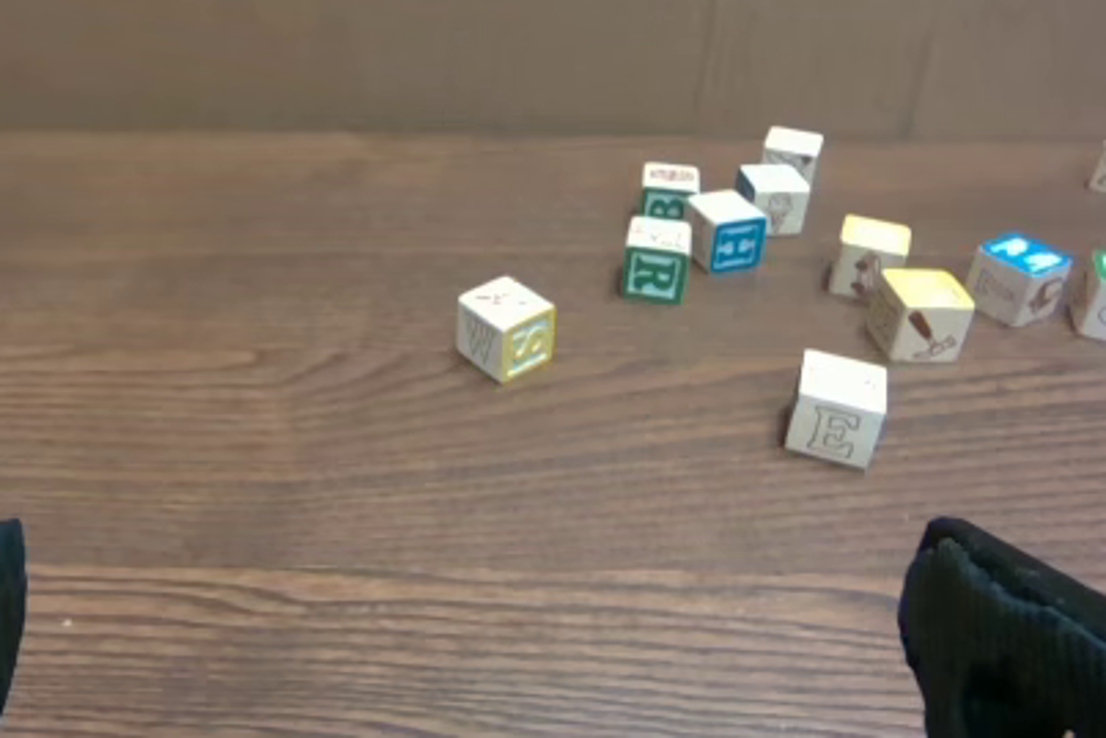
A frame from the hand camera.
For someone behind the camera facing the same way, is the cream cube at (874, 240) on their left-hand side? Format: JSON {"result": "no"}
If the wrist camera were aimed at the white printed cube at (500, 308), which way should it pan to aim at the cream cube at (874, 240), left or right? Format: JSON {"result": "right"}
To get the butterfly cube at (1019, 267) sliding away from the white printed cube at (500, 308), which side of it do I hit, right or left, camera view? Format: JSON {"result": "left"}
One statement says the butterfly cube at (1019, 267) is right of the image centre; another says it is left. Which should be accepted, the second or the first? Format: JSON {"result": "the first"}
